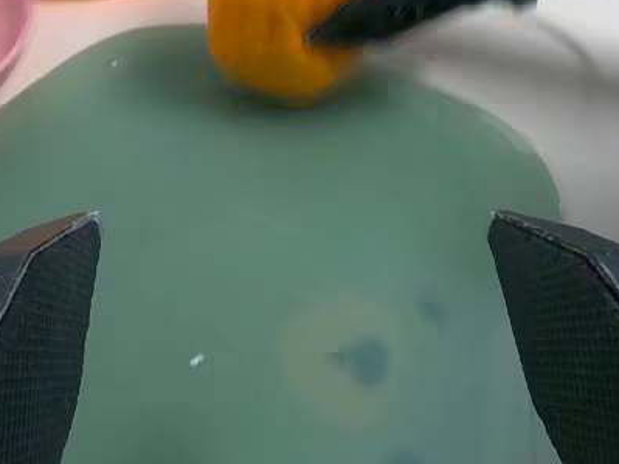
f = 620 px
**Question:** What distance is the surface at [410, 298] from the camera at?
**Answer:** about 198 mm

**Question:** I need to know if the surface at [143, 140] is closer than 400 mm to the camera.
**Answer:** yes

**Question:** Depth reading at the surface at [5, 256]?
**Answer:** about 73 mm

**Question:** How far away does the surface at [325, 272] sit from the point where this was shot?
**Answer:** about 198 mm

